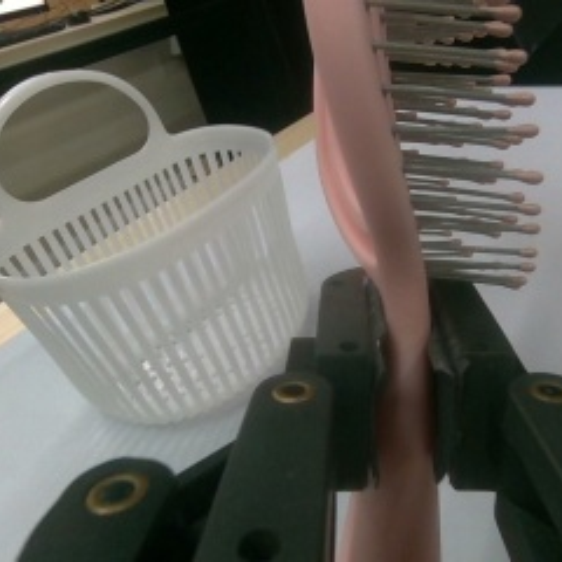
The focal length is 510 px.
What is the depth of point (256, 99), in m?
1.388
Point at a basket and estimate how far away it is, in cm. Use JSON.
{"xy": [141, 268], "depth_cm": 17.9}
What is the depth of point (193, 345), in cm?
20.9
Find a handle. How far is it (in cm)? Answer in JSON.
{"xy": [10, 204], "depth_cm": 21.4}
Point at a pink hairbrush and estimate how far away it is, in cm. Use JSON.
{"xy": [403, 225], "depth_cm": 8.1}
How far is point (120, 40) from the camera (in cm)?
116.3
